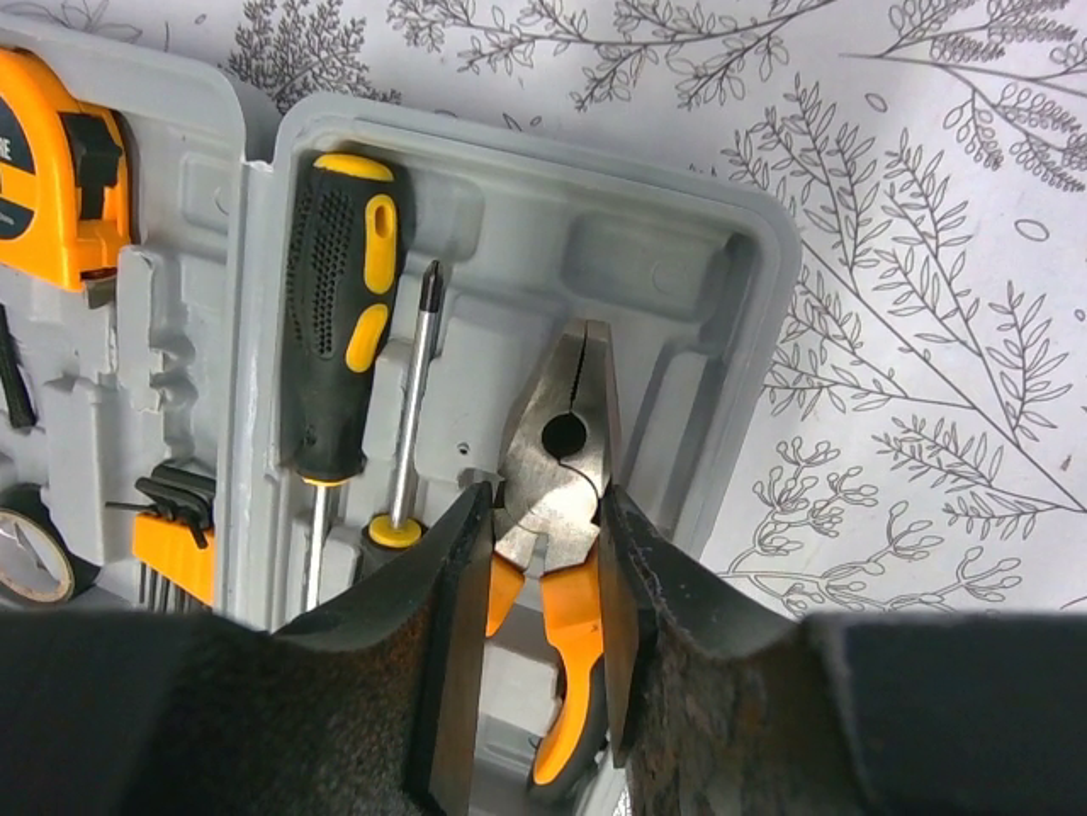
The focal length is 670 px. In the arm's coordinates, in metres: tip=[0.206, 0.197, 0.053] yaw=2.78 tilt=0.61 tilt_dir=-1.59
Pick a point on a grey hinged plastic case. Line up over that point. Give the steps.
Grey hinged plastic case: pixel (549, 233)
Spot straight below the gripper: (546, 498)
Error right in the image ≈ -0.010 m
Error up in the image ≈ 0.055 m
Image right, in the arm's axes = (cos(yaw), sin(yaw)) = (cos(2.78), sin(2.78)) = (-0.935, 0.354)
Image up, in the arm's axes = (-sin(yaw), cos(yaw)) = (-0.354, -0.935)
Move = error right × image right + error up × image up = -0.010 × (-0.935, 0.354) + 0.055 × (-0.354, -0.935) = (-0.010, -0.055) m
Goal = tip + move = (0.206, 0.197) + (-0.010, -0.055) = (0.196, 0.142) m
Length of the move = √((-0.010)² + (-0.055)²) = 0.056 m
Lined up before moving (within 0.02 m)? 0.056 ≥ 0.02, so no
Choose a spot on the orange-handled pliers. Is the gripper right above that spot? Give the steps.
Orange-handled pliers: pixel (561, 434)
Spot straight below the gripper: (546, 498)
Error right in the image ≈ 0.003 m
Error up in the image ≈ 0.015 m
Image right, in the arm's axes = (cos(yaw), sin(yaw)) = (cos(2.78), sin(2.78)) = (-0.935, 0.354)
Image up, in the arm's axes = (-sin(yaw), cos(yaw)) = (-0.354, -0.935)
Move = error right × image right + error up × image up = 0.003 × (-0.935, 0.354) + 0.015 × (-0.354, -0.935) = (-0.008, -0.013) m
Goal = tip + move = (0.206, 0.197) + (-0.008, -0.013) = (0.198, 0.184) m
Length of the move = √((-0.008)² + (-0.013)²) = 0.015 m
Lined up (within 0.02 m)? 0.015 < 0.02, so yes
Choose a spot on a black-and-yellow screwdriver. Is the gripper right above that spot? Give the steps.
Black-and-yellow screwdriver: pixel (345, 254)
Spot straight below the gripper: (546, 498)
Error right in the image ≈ -0.057 m
Error up in the image ≈ 0.051 m
Image right, in the arm's axes = (cos(yaw), sin(yaw)) = (cos(2.78), sin(2.78)) = (-0.935, 0.354)
Image up, in the arm's axes = (-sin(yaw), cos(yaw)) = (-0.354, -0.935)
Move = error right × image right + error up × image up = -0.057 × (-0.935, 0.354) + 0.051 × (-0.354, -0.935) = (0.035, -0.068) m
Goal = tip + move = (0.206, 0.197) + (0.035, -0.068) = (0.241, 0.129) m
Length of the move = √(0.035² + (-0.068)²) = 0.076 m
Lined up (within 0.02 m)? 0.076 ≥ 0.02, so no
